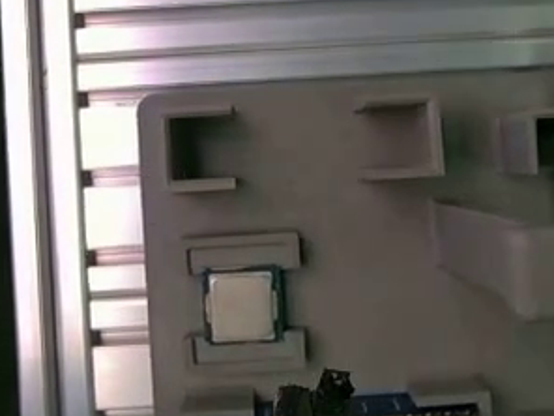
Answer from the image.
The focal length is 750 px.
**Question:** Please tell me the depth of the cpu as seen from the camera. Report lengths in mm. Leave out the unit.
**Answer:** 353

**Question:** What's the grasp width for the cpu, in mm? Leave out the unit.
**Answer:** 38

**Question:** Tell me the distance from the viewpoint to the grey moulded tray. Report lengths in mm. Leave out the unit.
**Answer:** 369

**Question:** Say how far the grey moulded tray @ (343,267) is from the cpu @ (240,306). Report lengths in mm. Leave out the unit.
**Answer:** 55

